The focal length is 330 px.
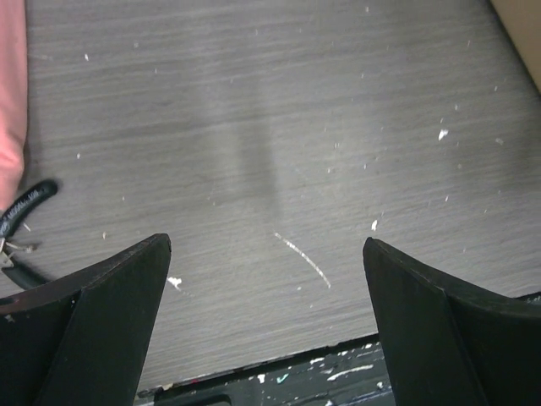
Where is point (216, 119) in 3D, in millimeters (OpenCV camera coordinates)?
(-43, -68, 267)

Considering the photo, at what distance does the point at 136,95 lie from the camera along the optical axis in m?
0.252

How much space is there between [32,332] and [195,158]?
0.710 feet

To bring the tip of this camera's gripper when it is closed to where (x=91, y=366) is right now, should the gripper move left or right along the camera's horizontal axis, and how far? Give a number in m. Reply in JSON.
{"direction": "left", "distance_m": 0.044}

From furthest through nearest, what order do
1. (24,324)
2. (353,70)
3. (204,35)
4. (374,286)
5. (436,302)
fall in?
(353,70) → (204,35) → (374,286) → (436,302) → (24,324)

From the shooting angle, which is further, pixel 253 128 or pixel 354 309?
pixel 354 309

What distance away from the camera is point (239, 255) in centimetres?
29.3

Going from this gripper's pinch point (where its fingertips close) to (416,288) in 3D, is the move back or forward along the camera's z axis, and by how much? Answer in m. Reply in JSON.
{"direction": "back", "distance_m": 0.053}

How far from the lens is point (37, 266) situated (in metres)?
0.262

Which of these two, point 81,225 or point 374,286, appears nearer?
point 374,286

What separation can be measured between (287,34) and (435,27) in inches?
5.28

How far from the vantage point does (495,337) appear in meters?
0.063

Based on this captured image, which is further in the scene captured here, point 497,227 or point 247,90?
point 497,227

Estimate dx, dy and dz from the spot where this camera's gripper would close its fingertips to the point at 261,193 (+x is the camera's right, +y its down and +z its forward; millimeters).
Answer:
(-5, -26, 136)

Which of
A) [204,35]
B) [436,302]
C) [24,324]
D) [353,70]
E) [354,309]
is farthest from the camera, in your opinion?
[354,309]

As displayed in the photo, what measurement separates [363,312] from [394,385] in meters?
0.226

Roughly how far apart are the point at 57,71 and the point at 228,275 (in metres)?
0.206

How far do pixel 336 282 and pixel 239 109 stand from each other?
18.1cm

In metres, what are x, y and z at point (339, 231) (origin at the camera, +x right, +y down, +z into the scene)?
(0.064, 0.025, 0.307)

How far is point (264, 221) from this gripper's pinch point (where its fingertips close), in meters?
0.142

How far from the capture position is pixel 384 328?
0.403ft

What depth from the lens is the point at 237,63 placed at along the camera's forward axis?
0.858 ft

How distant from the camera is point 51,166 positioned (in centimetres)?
25.0

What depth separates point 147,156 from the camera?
0.262 metres

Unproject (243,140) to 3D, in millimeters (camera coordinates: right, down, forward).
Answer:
(-23, -52, 274)

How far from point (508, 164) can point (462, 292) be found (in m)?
0.315

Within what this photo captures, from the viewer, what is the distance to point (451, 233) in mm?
332
